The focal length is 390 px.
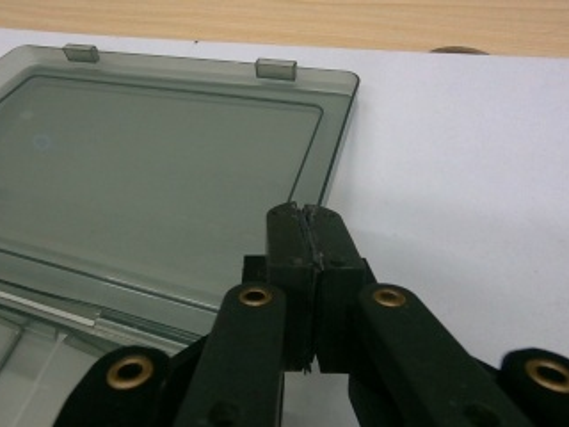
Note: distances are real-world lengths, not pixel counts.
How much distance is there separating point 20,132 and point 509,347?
235 millimetres

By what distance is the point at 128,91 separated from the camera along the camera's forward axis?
0.204 m

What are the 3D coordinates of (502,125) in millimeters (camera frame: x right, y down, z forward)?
(91, -37, 166)

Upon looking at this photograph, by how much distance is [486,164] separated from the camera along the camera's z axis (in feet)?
0.513

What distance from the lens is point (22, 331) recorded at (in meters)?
0.130

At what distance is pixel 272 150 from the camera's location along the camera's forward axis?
171mm

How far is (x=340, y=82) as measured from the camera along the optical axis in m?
0.191

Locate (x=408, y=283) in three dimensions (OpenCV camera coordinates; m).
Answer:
(0.043, 0.024, 0.135)

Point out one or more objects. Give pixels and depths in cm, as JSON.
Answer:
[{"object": "lid", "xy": [159, 168], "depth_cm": 17.3}]

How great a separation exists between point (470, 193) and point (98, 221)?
0.150m

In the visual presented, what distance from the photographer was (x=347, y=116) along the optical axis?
0.178m

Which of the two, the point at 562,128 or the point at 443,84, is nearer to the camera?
the point at 562,128

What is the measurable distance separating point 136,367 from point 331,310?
1.45 inches

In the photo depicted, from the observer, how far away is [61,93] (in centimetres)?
20.7

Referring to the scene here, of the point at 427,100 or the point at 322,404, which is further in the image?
the point at 427,100

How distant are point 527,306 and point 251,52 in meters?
0.175

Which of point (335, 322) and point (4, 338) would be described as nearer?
point (335, 322)

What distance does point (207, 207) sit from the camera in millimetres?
159
